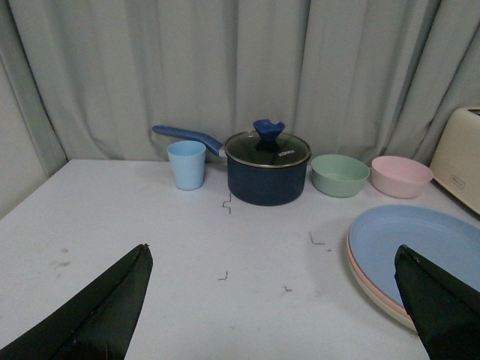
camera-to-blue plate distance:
47 cm
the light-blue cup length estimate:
10 cm
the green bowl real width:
11 cm
